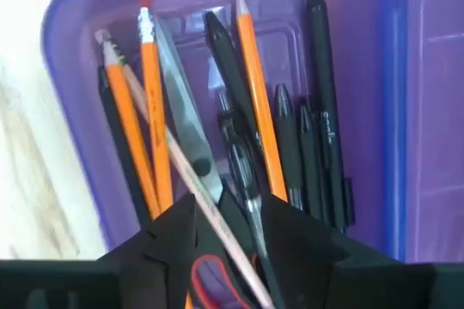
How far ahead along the tool axis is the pale pencil near (180, 162) from the TCP in millimetres?
40
gripper axis vs the pale pencil near (180, 162): inside 40 millimeters?
yes
